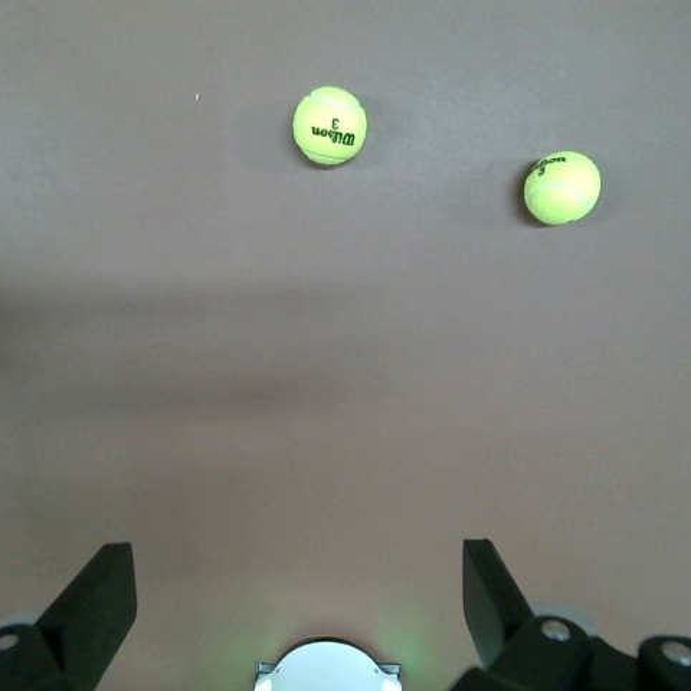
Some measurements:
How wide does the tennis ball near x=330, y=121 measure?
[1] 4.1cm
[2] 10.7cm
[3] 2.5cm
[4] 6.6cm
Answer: 4
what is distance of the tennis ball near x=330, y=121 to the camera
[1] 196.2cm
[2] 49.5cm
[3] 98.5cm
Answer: 2
